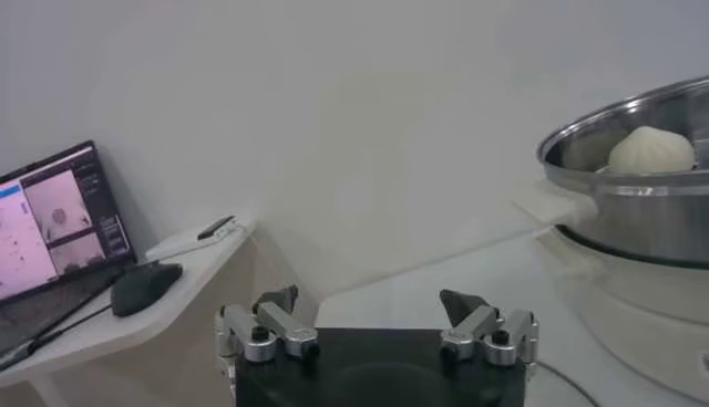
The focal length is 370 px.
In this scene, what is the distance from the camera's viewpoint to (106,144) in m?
0.694

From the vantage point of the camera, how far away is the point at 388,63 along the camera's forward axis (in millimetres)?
618

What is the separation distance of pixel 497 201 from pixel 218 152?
0.528 meters

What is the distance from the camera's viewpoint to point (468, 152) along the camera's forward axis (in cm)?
65.0

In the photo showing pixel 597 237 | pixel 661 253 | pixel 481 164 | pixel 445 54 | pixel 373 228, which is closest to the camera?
pixel 661 253

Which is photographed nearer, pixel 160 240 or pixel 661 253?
pixel 661 253

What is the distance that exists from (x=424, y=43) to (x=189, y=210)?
538mm

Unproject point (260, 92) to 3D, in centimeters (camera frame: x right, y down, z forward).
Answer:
(-17.0, -20.0, 64.6)

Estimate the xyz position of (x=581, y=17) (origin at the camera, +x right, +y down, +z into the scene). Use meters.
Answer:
(0.361, -0.302, 0.578)

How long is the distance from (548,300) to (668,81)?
42.8 cm

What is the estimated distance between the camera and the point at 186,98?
65.9 centimetres

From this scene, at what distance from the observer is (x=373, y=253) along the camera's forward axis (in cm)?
71.6

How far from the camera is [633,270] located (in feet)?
0.988

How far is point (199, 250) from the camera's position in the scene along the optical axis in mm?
616

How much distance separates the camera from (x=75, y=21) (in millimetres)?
634

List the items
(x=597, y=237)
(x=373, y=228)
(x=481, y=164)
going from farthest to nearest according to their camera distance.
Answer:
(x=373, y=228) → (x=481, y=164) → (x=597, y=237)

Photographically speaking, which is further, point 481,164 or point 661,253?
point 481,164

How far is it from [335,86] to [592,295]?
1.598 ft

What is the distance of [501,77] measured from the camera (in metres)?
0.613

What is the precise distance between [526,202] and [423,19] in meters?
0.391

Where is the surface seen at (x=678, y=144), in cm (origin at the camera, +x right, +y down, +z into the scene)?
(34.1, -6.4, 38.2)

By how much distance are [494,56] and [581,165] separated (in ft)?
0.891

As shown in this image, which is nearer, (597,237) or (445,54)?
(597,237)
